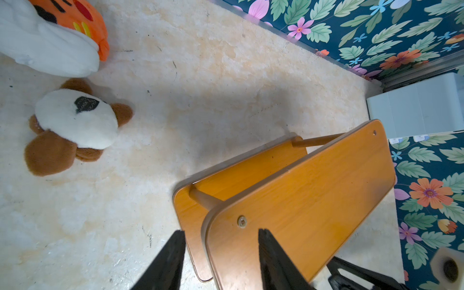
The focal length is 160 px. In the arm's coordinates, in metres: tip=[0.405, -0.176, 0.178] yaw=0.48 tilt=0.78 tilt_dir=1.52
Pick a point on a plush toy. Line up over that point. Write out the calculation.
Plush toy: pixel (75, 122)
Spot straight below the gripper: (213, 229)
Error right in the picture ~ -0.113 m
Error up in the picture ~ 0.087 m
Picture right, in the arm's axes = (cos(yaw), sin(yaw)) = (cos(0.48), sin(0.48)) = (0.887, 0.462)
Picture up, in the arm's axes = (-sin(yaw), cos(yaw)) = (-0.462, 0.887)
Move = error right * picture right + error up * picture up = -0.113 * (0.887, 0.462) + 0.087 * (-0.462, 0.887) = (-0.140, 0.025) m
Goal = tip + move = (0.405, -0.176) + (-0.140, 0.025) = (0.265, -0.151) m
Length of the move = sqrt((-0.140)**2 + 0.025**2) = 0.142 m
Lined up already (within 0.02 m)? 0.142 >= 0.02, so no
